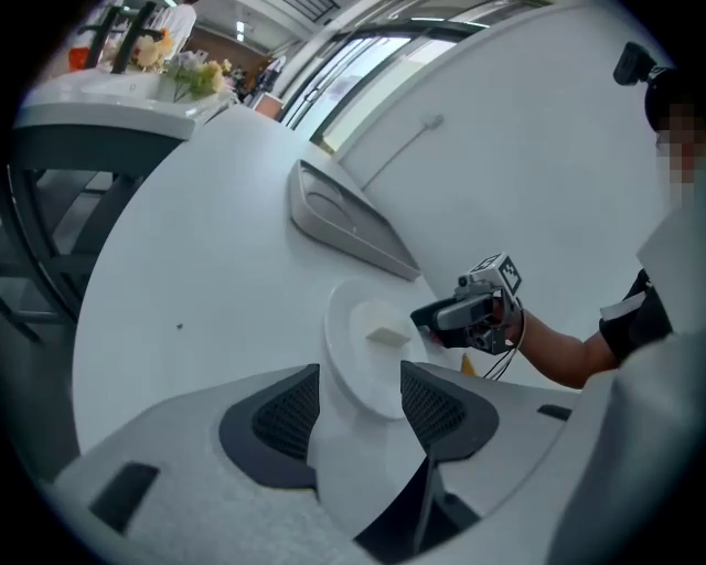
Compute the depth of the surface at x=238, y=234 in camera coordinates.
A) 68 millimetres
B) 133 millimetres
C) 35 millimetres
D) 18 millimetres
B
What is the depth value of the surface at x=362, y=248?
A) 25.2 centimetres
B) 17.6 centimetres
A
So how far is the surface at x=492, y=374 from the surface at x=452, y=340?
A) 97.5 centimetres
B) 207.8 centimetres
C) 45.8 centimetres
C
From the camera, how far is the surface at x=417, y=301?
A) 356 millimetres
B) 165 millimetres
A
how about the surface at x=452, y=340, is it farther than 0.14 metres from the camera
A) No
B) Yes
B
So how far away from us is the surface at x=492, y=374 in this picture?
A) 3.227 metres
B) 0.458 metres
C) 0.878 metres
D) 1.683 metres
B
